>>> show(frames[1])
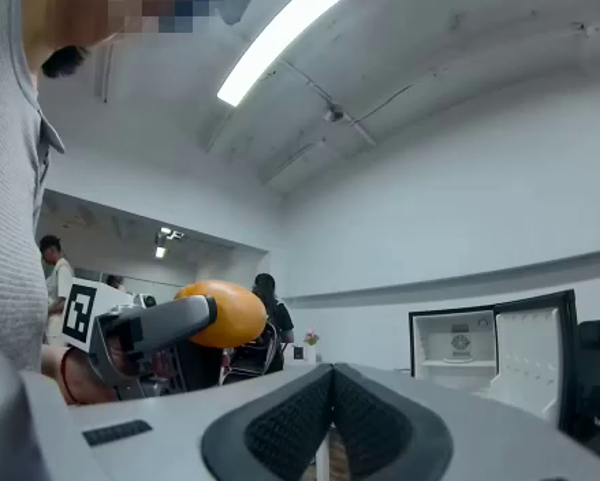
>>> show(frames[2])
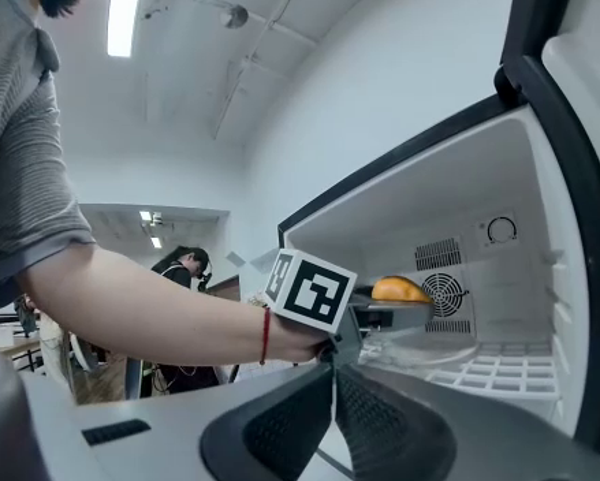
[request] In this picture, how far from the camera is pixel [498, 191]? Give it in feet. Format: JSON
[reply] {"result_ft": 0.6}
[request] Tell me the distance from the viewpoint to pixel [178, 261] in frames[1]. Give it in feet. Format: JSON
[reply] {"result_ft": 19.1}
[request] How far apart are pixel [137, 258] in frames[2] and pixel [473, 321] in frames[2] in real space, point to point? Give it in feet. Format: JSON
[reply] {"result_ft": 22.9}
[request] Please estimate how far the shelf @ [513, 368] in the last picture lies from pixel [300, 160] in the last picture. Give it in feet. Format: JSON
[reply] {"result_ft": 5.3}
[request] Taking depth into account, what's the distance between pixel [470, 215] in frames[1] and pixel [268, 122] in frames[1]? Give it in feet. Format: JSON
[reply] {"result_ft": 7.6}
